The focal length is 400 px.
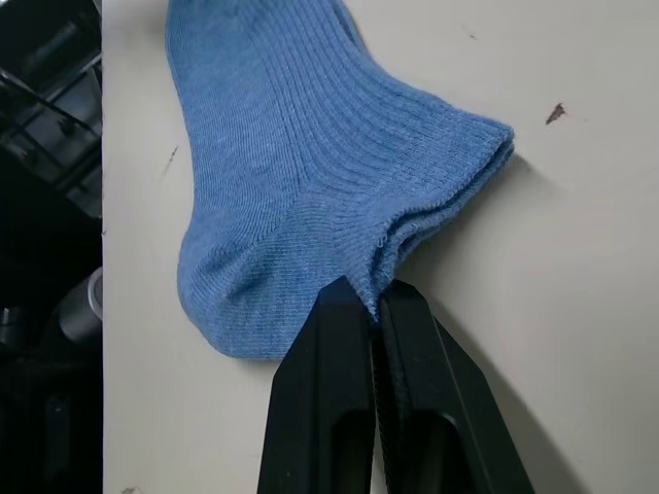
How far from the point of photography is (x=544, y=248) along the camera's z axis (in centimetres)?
9.0

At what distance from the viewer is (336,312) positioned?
0.077m

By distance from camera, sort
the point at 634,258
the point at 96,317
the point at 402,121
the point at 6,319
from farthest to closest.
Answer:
1. the point at 6,319
2. the point at 96,317
3. the point at 402,121
4. the point at 634,258

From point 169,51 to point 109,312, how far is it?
142 millimetres

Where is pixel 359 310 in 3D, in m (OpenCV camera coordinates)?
(0.006, 0.013, 0.079)

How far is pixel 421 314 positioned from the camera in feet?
0.255

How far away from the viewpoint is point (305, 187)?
0.412ft

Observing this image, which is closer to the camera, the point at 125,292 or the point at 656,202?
the point at 656,202

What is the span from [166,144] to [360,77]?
107 mm

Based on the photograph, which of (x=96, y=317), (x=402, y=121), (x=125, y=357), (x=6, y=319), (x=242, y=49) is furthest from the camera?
(x=6, y=319)

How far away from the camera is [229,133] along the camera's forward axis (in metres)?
0.161

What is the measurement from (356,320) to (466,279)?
3.3 centimetres

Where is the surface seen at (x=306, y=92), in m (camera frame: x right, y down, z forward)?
(-0.009, -0.056, 0.147)

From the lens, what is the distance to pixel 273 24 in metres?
0.178

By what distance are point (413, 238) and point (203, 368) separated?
0.246 ft

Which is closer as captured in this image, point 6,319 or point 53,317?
point 53,317

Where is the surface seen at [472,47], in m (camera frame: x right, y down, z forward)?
(0.045, -0.062, 0.125)

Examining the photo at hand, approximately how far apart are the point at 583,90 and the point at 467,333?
0.071 meters

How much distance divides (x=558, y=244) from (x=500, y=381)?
33 millimetres

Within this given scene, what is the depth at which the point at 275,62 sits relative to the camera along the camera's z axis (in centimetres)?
16.6

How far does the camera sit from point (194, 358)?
12.5 cm

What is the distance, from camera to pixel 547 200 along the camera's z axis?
9.4cm

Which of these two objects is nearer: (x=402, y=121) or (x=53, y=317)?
(x=402, y=121)
